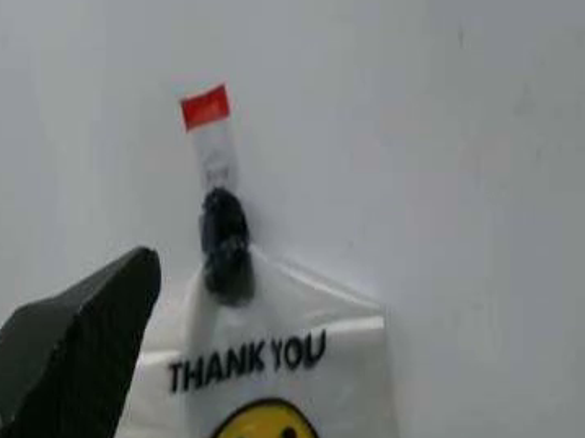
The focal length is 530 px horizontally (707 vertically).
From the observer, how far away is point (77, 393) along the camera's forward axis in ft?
0.291

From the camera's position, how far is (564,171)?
0.516m

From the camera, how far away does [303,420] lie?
0.550 metres

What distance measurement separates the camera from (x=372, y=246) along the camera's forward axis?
548 mm

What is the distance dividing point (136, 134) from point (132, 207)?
59mm

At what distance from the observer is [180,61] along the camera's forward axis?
565 millimetres

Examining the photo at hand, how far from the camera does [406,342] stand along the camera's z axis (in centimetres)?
54.8

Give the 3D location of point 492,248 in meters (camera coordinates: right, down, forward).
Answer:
(0.206, 0.023, 0.530)

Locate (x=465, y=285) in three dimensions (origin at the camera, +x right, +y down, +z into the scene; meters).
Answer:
(0.179, 0.052, 0.536)

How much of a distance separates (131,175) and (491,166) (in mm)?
379

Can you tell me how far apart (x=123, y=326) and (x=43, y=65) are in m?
0.553

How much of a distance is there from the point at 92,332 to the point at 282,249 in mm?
467

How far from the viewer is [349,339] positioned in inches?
21.11

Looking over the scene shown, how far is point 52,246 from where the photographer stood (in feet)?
1.969

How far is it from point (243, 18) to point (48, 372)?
502 millimetres

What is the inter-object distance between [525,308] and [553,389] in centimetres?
7.2

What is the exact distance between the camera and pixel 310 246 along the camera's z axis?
1.826 feet

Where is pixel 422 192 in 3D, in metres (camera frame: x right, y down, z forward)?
(0.134, -0.020, 0.537)
